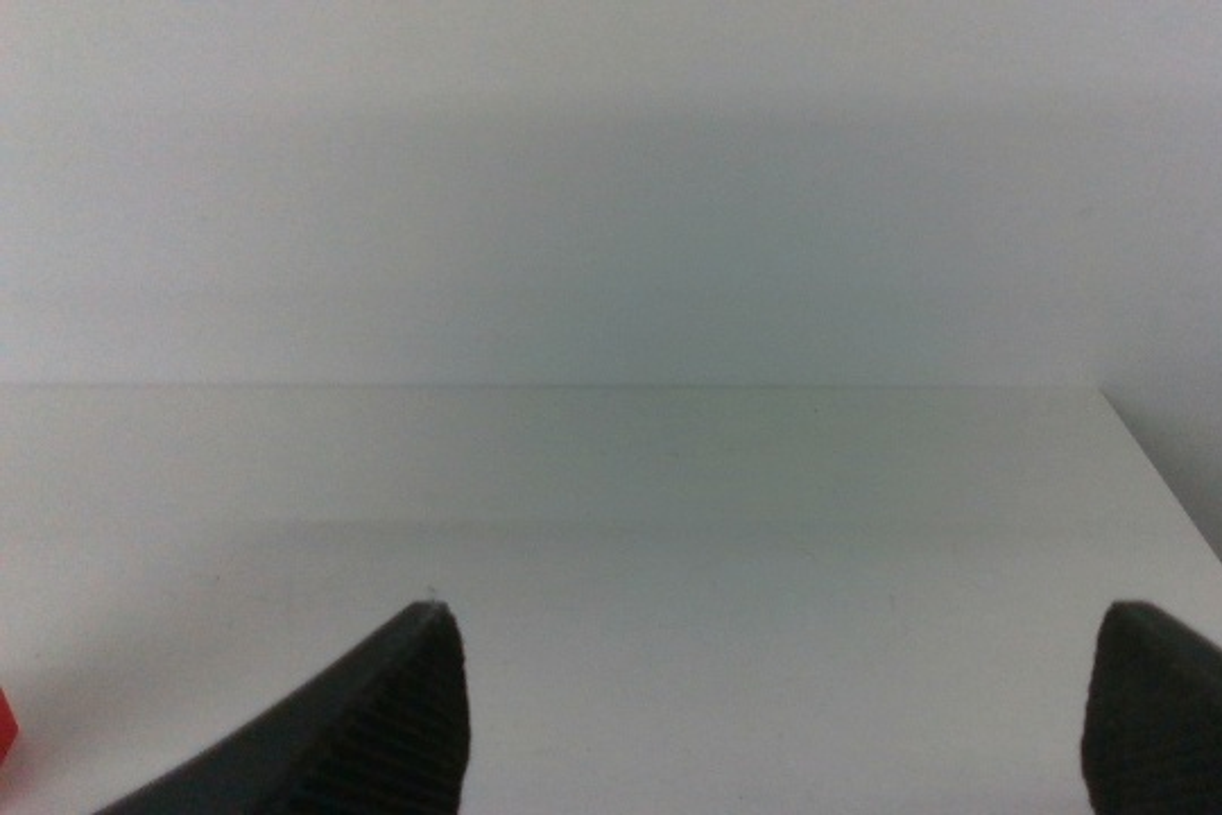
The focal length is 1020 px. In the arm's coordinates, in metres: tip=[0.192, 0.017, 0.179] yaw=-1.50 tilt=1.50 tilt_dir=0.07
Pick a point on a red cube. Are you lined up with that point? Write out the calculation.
Red cube: at (7, 723)
Where the gripper would land if lowered vertically: below the image
Gap right in the image ≈ -0.264 m
Gap up in the image ≈ 0.194 m
Image right, in the arm's axes = (cos(yaw), sin(yaw)) = (cos(-1.50), sin(-1.50)) = (0.071, -0.997)
Image up, in the arm's axes = (-sin(yaw), cos(yaw)) = (0.997, 0.071)
Move = gap right × image right + gap up × image up = -0.264 × (0.071, -0.997) + 0.194 × (0.997, 0.071) = (0.175, 0.277) m
New position = tip + move = (0.192, 0.017) + (0.175, 0.277) = (0.367, 0.294) m
Length of the move = √(0.175² + 0.277²) = 0.328 m
Lined up (within 0.02 m)? 0.328 ≥ 0.02, so no
